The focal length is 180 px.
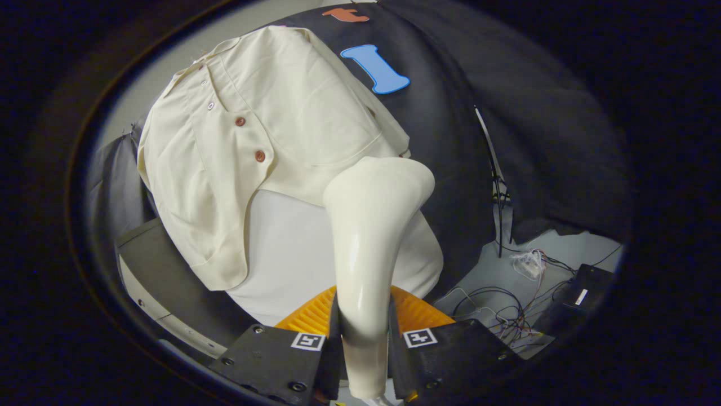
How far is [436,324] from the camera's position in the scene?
0.077 metres

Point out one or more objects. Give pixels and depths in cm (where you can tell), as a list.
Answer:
- booth wall (507, 112)
- garment steamer (368, 237): 10.8 cm
- shirt (248, 141): 17.9 cm
- thin wires (507, 316)
- white form (293, 254): 20.9 cm

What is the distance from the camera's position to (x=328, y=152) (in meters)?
0.188

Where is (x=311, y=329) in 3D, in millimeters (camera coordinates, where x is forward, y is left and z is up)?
(76, 28, -73)

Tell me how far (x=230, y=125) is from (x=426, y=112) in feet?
1.986

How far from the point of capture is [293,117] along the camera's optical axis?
0.180 metres

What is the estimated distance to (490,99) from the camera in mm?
488

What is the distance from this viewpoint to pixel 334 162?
190 millimetres

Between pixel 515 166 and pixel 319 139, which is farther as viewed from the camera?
pixel 515 166

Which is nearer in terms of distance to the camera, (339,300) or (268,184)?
(339,300)

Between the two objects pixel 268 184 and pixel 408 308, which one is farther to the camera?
pixel 268 184

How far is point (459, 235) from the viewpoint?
0.790 m

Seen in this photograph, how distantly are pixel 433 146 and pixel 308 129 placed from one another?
0.540 meters

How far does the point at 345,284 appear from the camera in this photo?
104 mm

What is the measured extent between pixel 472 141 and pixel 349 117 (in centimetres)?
67.2

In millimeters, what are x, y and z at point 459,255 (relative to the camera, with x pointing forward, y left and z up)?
(848, -499, -272)

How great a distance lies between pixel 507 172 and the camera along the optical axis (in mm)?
675

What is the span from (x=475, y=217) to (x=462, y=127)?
0.489 m
